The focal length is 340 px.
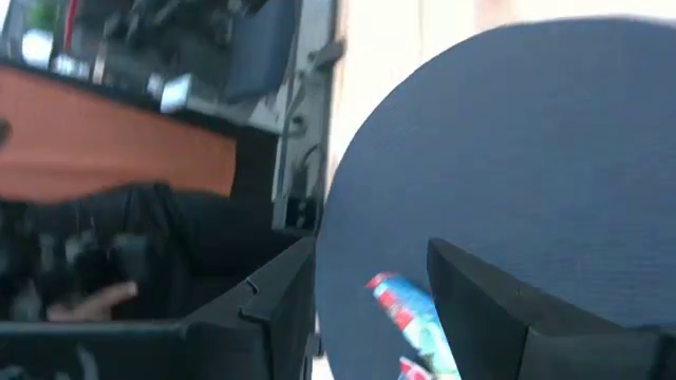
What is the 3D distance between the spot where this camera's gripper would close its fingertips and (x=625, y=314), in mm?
177

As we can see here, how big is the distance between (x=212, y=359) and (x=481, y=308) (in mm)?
56

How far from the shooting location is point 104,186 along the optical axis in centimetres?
152.4

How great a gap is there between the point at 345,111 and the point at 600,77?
0.256 meters

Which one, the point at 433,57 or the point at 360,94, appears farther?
the point at 360,94

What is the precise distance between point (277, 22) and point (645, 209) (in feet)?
4.578

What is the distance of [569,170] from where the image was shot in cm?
22.2

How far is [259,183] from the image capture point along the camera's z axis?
2014 mm

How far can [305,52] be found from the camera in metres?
0.502

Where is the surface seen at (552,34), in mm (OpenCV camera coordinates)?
(154, -114, 244)

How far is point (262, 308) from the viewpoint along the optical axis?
6.3 cm

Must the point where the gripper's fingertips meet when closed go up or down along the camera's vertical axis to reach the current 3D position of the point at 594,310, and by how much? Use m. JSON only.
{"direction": "down", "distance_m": 0.052}

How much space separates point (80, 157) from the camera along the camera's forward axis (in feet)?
4.878

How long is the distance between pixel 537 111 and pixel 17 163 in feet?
5.937

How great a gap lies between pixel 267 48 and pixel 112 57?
62.3 centimetres

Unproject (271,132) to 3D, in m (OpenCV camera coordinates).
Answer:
(-0.411, -0.368, 2.112)

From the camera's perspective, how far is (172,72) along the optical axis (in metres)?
1.472

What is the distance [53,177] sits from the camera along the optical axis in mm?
1420

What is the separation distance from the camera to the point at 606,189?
20.6cm

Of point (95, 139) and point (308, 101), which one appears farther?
point (95, 139)

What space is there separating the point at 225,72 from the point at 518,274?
166.0 cm

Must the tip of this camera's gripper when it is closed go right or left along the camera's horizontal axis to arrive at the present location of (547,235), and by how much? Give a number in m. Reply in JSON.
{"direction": "right", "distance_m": 0.128}

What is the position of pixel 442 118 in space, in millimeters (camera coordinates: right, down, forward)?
(92, -65, 305)

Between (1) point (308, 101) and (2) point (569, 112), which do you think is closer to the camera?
(2) point (569, 112)

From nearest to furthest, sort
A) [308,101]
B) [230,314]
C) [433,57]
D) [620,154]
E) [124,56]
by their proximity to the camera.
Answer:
[230,314]
[620,154]
[433,57]
[308,101]
[124,56]

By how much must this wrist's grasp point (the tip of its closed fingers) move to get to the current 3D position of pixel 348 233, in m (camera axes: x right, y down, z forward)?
(-0.001, 0.027, 0.263)

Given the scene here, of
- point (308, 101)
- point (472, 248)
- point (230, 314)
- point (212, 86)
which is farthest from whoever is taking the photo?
point (212, 86)
